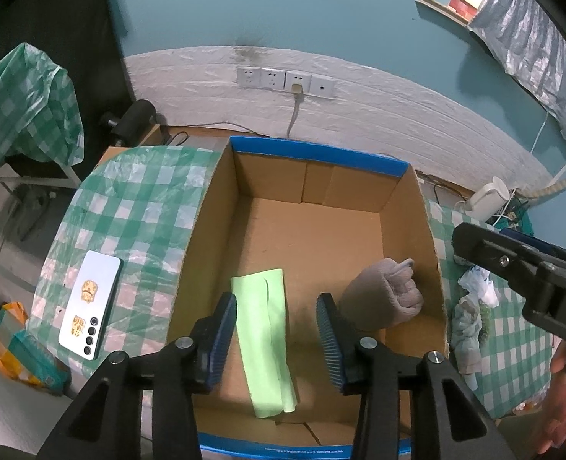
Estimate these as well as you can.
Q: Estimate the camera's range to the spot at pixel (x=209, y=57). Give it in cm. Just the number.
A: 63.0
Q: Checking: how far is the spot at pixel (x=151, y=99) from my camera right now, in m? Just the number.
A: 0.792
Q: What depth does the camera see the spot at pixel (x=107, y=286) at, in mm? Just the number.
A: 258
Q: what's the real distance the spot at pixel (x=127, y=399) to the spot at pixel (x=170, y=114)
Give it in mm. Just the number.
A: 1091
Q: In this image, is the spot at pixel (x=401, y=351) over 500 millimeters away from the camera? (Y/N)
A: N
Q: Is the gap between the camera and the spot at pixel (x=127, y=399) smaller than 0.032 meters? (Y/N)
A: N
